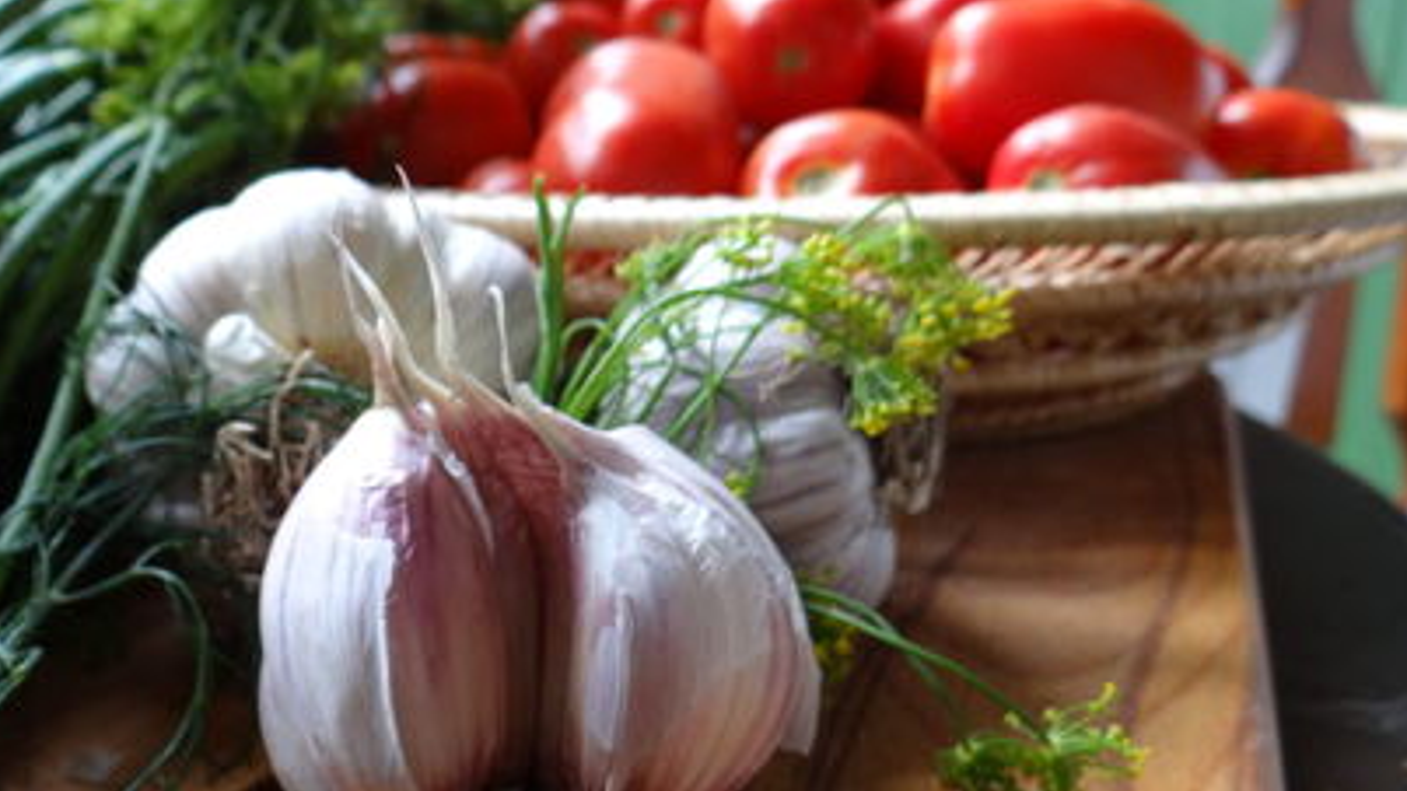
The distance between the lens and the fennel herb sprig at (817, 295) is 0.220 meters.
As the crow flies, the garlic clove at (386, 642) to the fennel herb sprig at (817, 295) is 0.066 meters.
